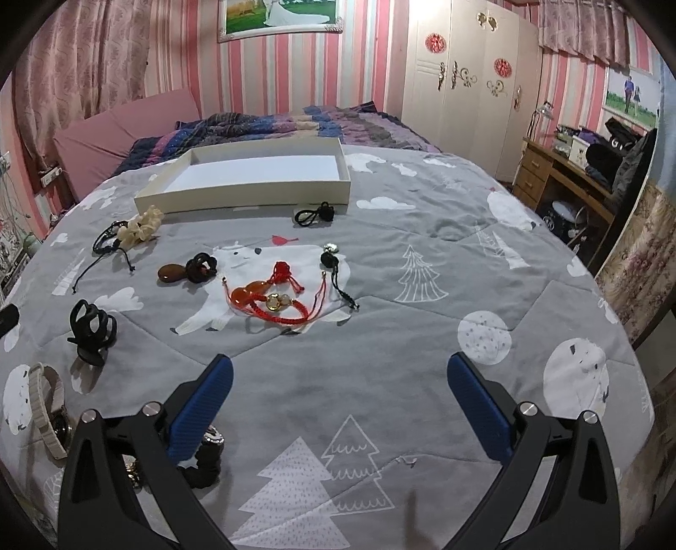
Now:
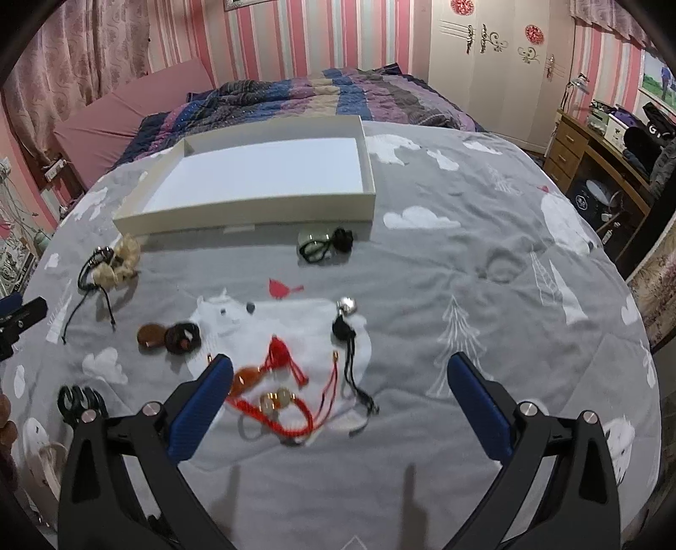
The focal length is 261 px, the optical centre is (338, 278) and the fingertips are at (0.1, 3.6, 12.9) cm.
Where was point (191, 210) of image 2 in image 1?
[208, 190]
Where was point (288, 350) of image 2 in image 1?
[288, 269]
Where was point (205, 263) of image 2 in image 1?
[219, 227]
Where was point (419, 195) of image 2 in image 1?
[384, 190]
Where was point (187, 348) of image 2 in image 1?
[205, 275]
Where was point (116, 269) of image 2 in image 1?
[141, 227]
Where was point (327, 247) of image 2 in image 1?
[315, 215]
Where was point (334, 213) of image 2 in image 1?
[319, 197]
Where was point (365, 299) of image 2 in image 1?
[344, 245]
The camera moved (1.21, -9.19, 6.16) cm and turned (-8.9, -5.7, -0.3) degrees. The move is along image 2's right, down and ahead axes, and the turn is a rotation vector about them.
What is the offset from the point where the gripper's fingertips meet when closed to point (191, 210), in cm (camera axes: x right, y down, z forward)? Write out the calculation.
In image 1: (208, 190)
Lens distortion: too large to triangulate
Depth ≈ 23.3 cm
Right of the camera ≈ -15.2 cm
Down from the camera ≈ -7.0 cm
From the fingertips = (right, down, depth) − fingertips = (-15.2, -7.0, 23.3) − (0.1, 3.6, 12.9) = (-15.3, -10.6, 10.4) cm
If I closed now, would that point be between the fingertips? no
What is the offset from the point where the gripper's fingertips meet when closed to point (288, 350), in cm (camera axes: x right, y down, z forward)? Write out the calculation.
In image 1: (288, 269)
Lens distortion: small
Corrected for the turn = (288, 269) rotated by (8.9, 5.7, 0.3) degrees = (314, 228)
Shift in y = 228 − 350 = -122 px
Pixels from centre = 228 − 278 = -50 px
Depth = (focal length × move down − pixels from centre × move ahead) ÷ shift = (261 × (-9.19) − (-50) × 6.16) ÷ (-122) = (-2398.59 − (-308)) ÷ (-122) = -2090.59 ÷ (-122) = 17.1 cm
Right of the camera ≈ -3.4 cm
Down from the camera ≈ 4.9 cm
From the fingertips = (right, down, depth) − fingertips = (-3.4, 4.9, 17.1) − (0.1, 3.6, 12.9) = (-3.5, 1.3, 4.2) cm
If I closed now, would that point be between the fingertips? no
